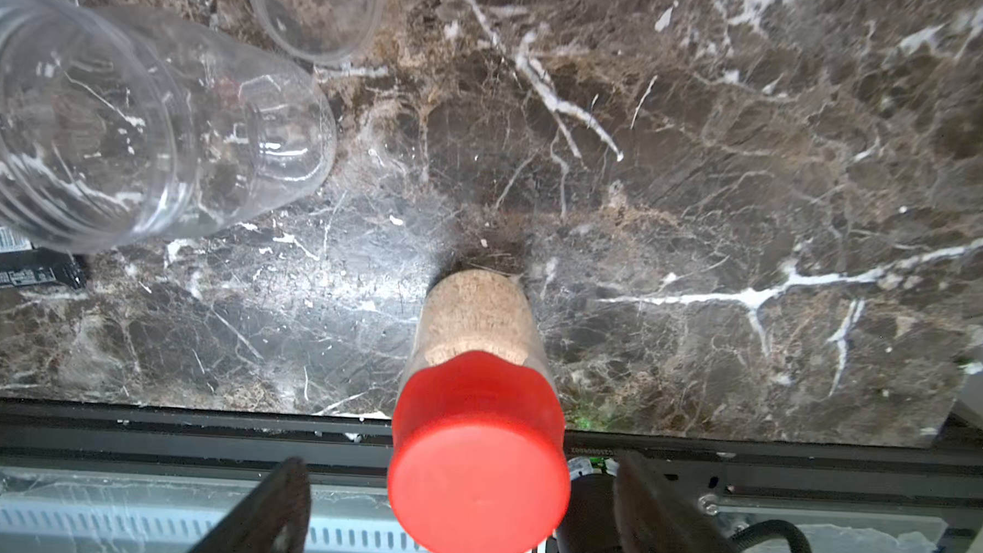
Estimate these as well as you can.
Quick one: gripper-relative move to the red lid located at (480, 478), all three components? Answer in a sentence. For the tool tip to get to the red lid located at (480, 478), move it 0.5cm right, 2.8cm down and 1.9cm forward.
